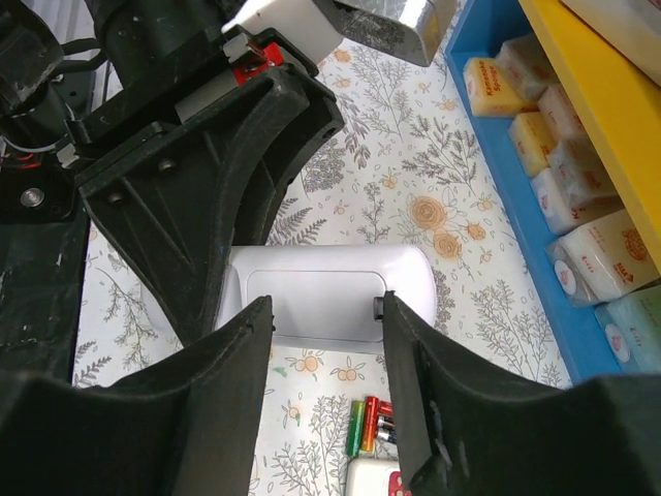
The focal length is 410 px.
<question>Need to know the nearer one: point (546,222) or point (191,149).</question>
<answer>point (191,149)</answer>
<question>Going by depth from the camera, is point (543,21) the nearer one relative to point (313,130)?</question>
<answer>no</answer>
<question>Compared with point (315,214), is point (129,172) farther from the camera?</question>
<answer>no</answer>
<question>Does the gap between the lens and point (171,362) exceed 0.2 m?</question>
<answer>no</answer>
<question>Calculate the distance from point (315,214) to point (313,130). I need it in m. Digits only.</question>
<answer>0.234</answer>
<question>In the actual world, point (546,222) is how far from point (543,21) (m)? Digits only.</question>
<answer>0.192</answer>
